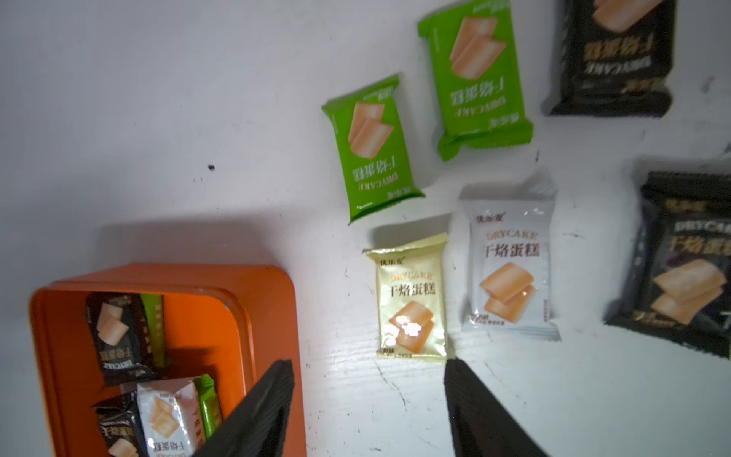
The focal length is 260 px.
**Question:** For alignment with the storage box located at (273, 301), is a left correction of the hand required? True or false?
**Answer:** True.

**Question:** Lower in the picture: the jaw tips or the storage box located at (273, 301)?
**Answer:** The jaw tips are lower in the picture.

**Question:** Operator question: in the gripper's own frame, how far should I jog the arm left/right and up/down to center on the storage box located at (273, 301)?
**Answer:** It's 6.4 cm to the left and 3.2 cm down.

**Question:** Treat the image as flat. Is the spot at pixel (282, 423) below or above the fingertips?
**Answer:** The spot at pixel (282, 423) appears below the fingertips in the image.

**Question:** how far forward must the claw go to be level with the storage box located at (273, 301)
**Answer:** About 7.1 cm along the axis.

